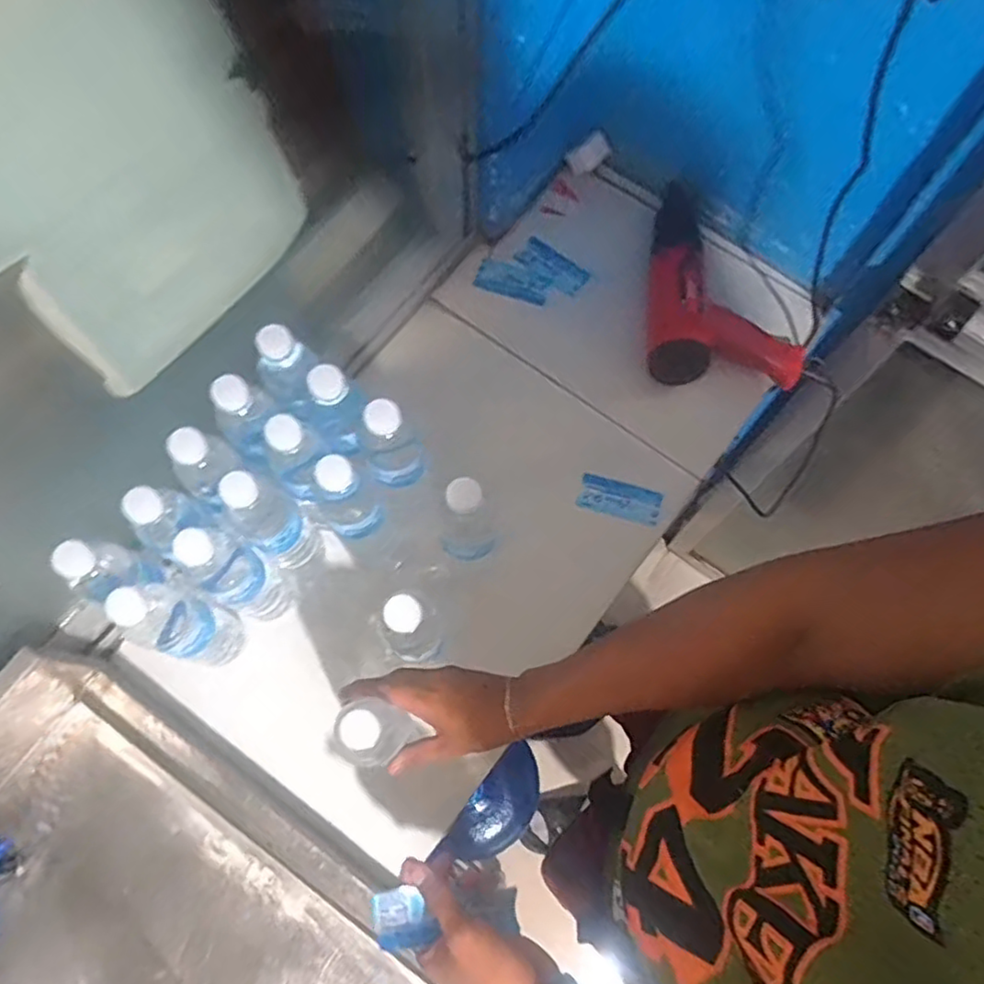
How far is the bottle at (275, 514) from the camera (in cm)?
66.8
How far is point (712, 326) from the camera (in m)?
0.777
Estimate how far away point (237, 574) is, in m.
0.630
